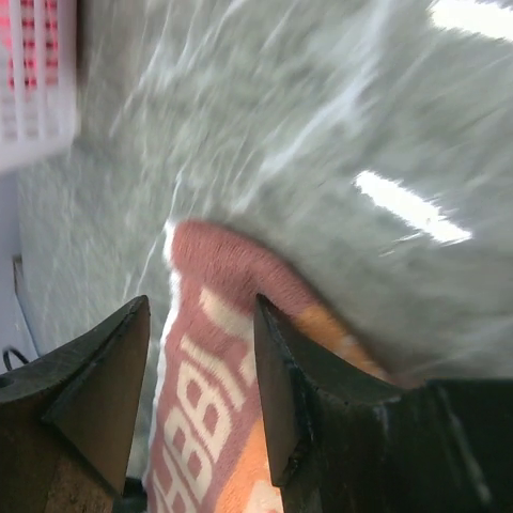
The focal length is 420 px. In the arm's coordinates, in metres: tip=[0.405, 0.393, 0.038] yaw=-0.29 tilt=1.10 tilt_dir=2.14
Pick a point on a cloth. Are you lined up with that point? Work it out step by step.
Cloth: pixel (208, 448)
Going straight down, the gripper lands at: (235, 298)
Offset right in the image ≈ -0.020 m
Offset up in the image ≈ -0.080 m
Image right, in the arm's axes = (cos(yaw), sin(yaw)) = (cos(-0.29), sin(-0.29)) = (0.958, -0.286)
Image up, in the arm's axes = (-sin(yaw), cos(yaw)) = (0.286, 0.958)
Move = offset right × image right + offset up × image up = -0.020 × (0.958, -0.286) + (-0.080) × (0.286, 0.958) = (-0.042, -0.071) m
Target = tip + move = (0.405, 0.393) + (-0.042, -0.071) = (0.363, 0.322) m
Length of the move = √((-0.042)² + (-0.071)²) = 0.082 m
Lined up (within 0.02 m)? 0.082 ≥ 0.02, so no
